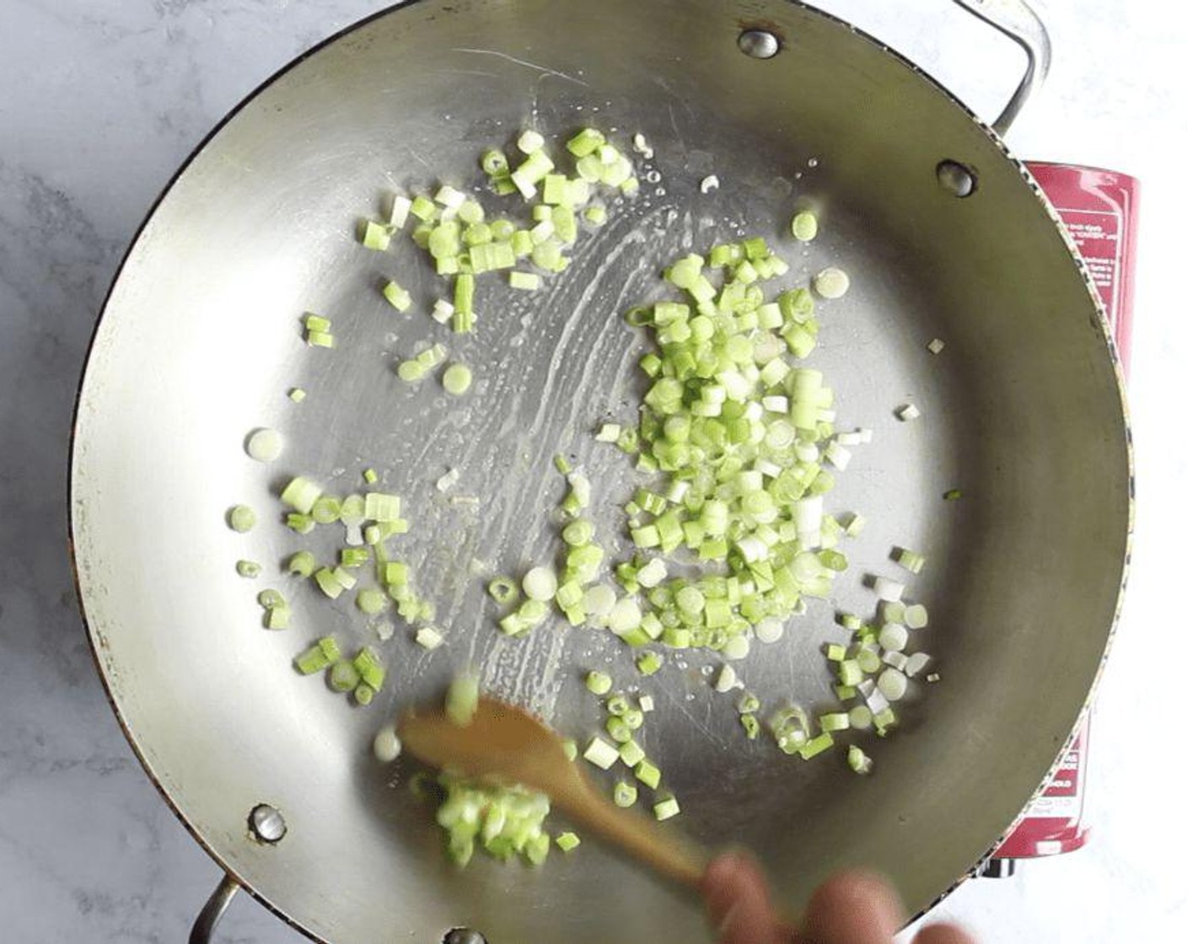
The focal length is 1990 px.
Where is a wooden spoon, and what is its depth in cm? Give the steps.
Pixel: (547, 775)
Endpoints: (410, 710), (704, 867)
Span in the image = √((704 − 410)² + (867 − 710)²) = 333 px
Actual span ≈ 12.0 cm
Depth = focal length × actual span / span in the image = 1990 × 12.0 / 333 = 71.7 cm
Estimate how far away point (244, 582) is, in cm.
70.5
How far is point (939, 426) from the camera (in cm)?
72.2
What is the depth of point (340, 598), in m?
0.708
